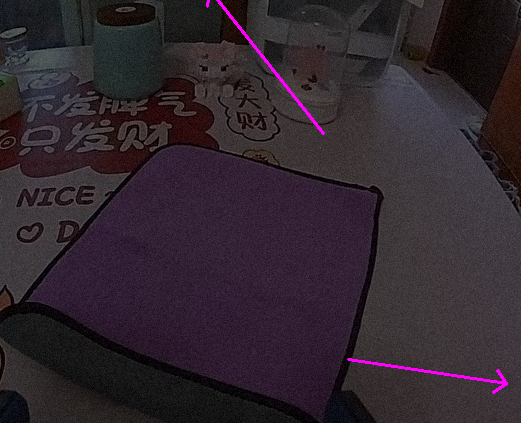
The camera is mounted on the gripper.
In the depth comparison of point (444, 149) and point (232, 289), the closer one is point (232, 289).
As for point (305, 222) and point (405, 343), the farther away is point (305, 222).
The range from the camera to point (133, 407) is 28.3 centimeters.
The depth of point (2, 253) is 37.1 centimeters.
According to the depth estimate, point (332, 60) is 58.1 centimeters from the camera.
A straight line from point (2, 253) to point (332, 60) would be 50.2 centimeters long.
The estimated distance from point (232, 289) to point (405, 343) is 17.8 centimeters.
